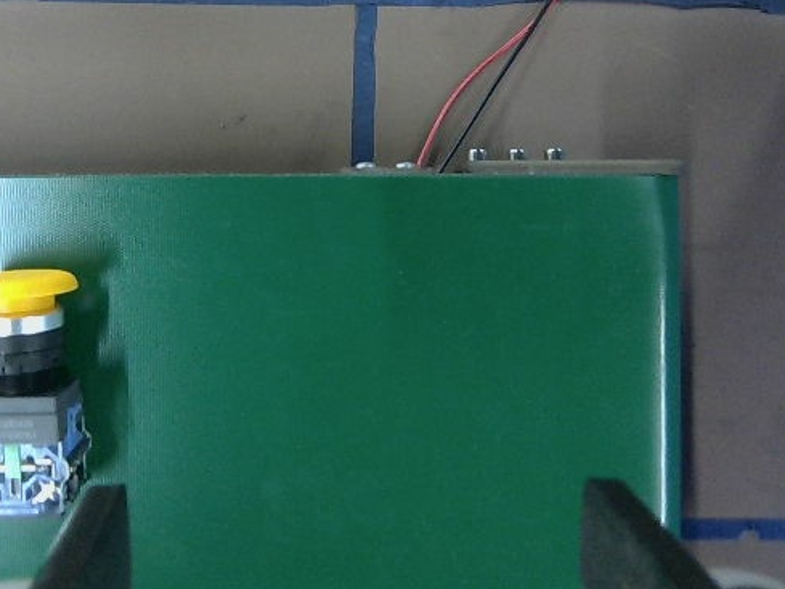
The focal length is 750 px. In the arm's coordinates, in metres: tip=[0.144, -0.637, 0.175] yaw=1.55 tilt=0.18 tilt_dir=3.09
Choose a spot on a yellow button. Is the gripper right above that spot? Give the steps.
Yellow button: pixel (23, 291)
Going straight down, the gripper lands at: (329, 411)
Gap right in the picture ≈ -0.103 m
Gap up in the picture ≈ 0.046 m
Picture right, in the arm's axes = (cos(yaw), sin(yaw)) = (cos(1.55), sin(1.55)) = (0.021, 1.000)
Picture up, in the arm's axes = (-sin(yaw), cos(yaw)) = (-1.000, 0.021)
Move = gap right × picture right + gap up × picture up = -0.103 × (0.021, 1.000) + 0.046 × (-1.000, 0.021) = (-0.048, -0.102) m
Target = tip + move = (0.144, -0.637) + (-0.048, -0.102) = (0.096, -0.739) m
Distance to move = √((-0.048)² + (-0.102)²) = 0.113 m
Lined up (within 0.02 m)? 0.113 ≥ 0.02, so no
